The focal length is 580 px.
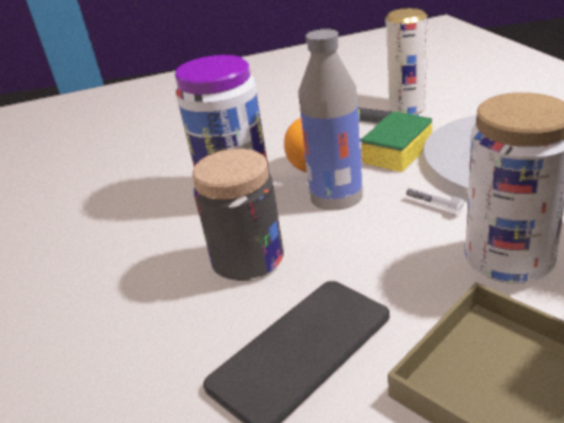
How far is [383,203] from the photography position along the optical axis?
616 millimetres

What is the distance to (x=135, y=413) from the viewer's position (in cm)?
43.1

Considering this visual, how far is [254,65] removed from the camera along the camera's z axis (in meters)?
1.036

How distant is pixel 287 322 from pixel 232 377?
0.066 meters

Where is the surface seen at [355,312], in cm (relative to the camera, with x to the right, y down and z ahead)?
(6.1, 8.3, 47.2)

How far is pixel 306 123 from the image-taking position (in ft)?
1.882

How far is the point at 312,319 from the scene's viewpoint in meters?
0.473

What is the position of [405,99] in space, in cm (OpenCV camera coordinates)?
(16.8, -15.3, 77.3)

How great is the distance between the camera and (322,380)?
0.422 meters

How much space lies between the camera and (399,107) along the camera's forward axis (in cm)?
78.4

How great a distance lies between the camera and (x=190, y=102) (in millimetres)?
576

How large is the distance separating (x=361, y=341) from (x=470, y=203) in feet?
0.484

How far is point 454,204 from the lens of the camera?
1.863ft

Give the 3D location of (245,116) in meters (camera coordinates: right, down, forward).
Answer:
(-0.035, -0.096, 0.590)
